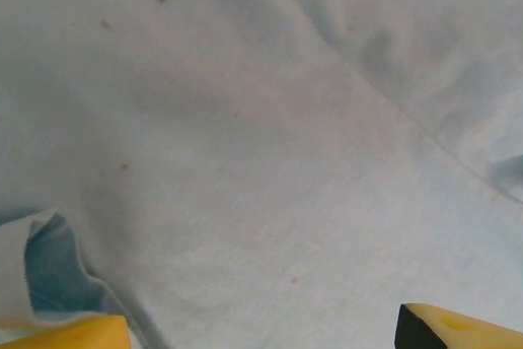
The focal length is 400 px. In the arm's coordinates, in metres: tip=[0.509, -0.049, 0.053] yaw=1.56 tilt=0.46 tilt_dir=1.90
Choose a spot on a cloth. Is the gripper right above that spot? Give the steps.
Cloth: pixel (289, 136)
Spot straight below the gripper: (214, 259)
Offset right in the image: about 0.026 m
Offset up in the image: about 0.036 m
Image right, in the arm's axes = (cos(yaw), sin(yaw)) = (cos(1.56), sin(1.56)) = (0.011, 1.000)
Image up, in the arm's axes = (-sin(yaw), cos(yaw)) = (-1.000, 0.011)
Move = offset right * image right + offset up * image up = 0.026 * (0.011, 1.000) + 0.036 * (-1.000, 0.011) = (-0.036, 0.026) m
Target = tip + move = (0.509, -0.049) + (-0.036, 0.026) = (0.473, -0.023) m
Length of the move = sqrt((-0.036)^2 + 0.026^2) = 0.044 m
Lined up (within 0.02 m)? 0.044 >= 0.02, so no
